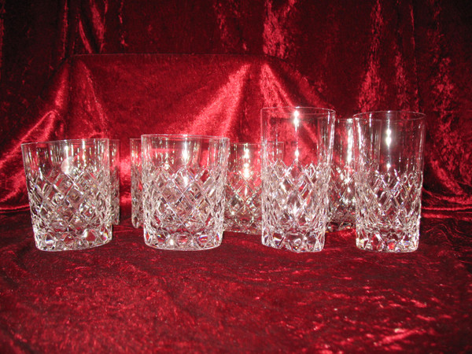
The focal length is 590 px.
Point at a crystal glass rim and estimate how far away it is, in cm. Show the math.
Location: (67, 141)
Endpoints: (21, 144), (109, 139)
Size in pixels = √((109 - 21)² + (144 - 139)²) = 88 px
Real size ≈ 8.3 cm
Depth = focal length · real size / size in pixels = 590 · 8.3 / 88 = 55.6 cm
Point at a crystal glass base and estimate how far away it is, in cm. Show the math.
Location: (71, 238)
Endpoints: (35, 241), (111, 236)
Size in pixels = √((111 - 35)² + (241 - 236)²) = 76 px
Real size ≈ 7.1 cm
Depth = focal length · real size / size in pixels = 590 · 7.1 / 76 = 55.1 cm
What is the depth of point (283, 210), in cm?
55.3
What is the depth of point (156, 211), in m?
0.54
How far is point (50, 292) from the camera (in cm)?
46.4
